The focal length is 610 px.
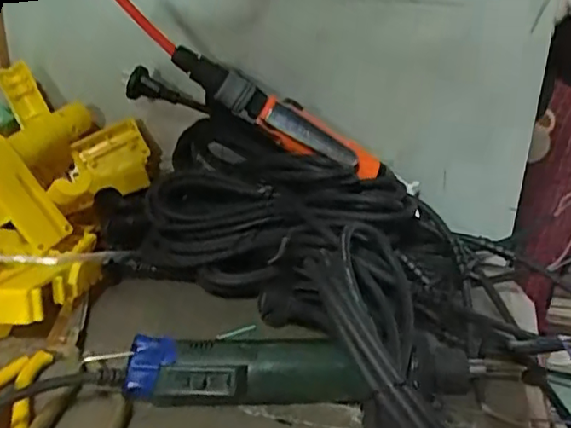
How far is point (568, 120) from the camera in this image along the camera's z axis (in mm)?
867

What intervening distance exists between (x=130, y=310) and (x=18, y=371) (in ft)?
0.48

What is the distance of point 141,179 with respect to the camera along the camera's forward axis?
63.5 cm

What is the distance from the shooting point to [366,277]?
421 mm

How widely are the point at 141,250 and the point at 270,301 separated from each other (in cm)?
13.8

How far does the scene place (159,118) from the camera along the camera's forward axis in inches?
25.38

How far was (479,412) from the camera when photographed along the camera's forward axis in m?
0.40

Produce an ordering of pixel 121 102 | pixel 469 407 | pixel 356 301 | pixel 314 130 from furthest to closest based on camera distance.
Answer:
1. pixel 121 102
2. pixel 314 130
3. pixel 469 407
4. pixel 356 301

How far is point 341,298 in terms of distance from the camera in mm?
364

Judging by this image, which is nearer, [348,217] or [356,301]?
[356,301]

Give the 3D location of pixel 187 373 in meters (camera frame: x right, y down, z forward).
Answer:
(-0.061, 0.099, 0.378)

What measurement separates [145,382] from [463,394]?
0.696 feet

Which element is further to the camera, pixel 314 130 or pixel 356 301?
pixel 314 130

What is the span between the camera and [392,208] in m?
0.45

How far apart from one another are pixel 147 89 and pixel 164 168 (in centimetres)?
10.3

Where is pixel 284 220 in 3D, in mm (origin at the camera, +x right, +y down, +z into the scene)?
(-1, 5, 488)

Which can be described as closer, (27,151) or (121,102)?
(27,151)

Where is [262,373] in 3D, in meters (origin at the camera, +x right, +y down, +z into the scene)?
(-0.015, 0.101, 0.387)

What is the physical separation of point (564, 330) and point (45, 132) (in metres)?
0.91

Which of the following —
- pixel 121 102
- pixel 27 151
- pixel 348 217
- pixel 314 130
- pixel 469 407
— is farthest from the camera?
pixel 121 102

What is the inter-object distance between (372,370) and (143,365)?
0.465 ft

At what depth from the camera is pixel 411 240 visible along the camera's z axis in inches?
20.40

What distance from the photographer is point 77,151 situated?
2.077ft
